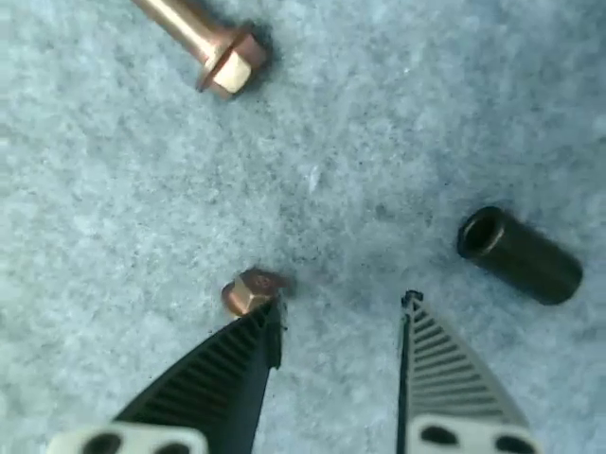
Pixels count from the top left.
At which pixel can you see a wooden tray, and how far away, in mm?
Not in frame

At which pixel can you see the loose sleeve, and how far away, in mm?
(518, 253), 126 mm

